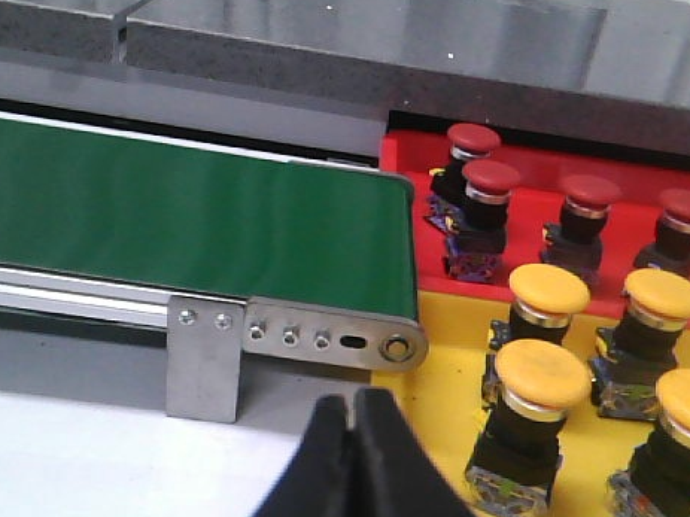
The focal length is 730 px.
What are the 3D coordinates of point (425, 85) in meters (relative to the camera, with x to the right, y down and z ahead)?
(0.064, -0.139, 0.586)

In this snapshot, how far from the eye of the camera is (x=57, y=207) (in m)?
0.362

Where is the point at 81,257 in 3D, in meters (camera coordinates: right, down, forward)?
(-0.117, -0.001, 0.327)

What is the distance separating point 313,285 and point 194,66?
1.061 feet

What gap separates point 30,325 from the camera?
1.282 ft

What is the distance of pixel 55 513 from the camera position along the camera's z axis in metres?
0.295

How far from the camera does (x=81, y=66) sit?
0.602m

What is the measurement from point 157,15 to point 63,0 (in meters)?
0.075

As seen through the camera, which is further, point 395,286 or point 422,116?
point 422,116

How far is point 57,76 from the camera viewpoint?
2.001 ft

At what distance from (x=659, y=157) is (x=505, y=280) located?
0.229 m

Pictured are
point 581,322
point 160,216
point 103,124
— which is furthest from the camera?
point 103,124

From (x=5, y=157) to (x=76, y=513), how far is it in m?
0.202

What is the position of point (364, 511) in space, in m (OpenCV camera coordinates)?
(0.002, 0.031, 0.090)

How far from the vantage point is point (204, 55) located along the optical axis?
23.04 inches

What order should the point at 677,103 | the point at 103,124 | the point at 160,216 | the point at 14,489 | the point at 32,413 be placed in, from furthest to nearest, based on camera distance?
the point at 103,124
the point at 677,103
the point at 160,216
the point at 32,413
the point at 14,489

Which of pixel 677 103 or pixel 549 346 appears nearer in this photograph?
pixel 549 346

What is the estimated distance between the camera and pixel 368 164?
641mm

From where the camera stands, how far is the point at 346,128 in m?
0.621

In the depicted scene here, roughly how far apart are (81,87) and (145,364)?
1.080ft

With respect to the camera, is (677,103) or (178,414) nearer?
(178,414)

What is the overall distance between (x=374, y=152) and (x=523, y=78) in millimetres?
137

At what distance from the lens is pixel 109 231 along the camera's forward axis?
0.349 metres
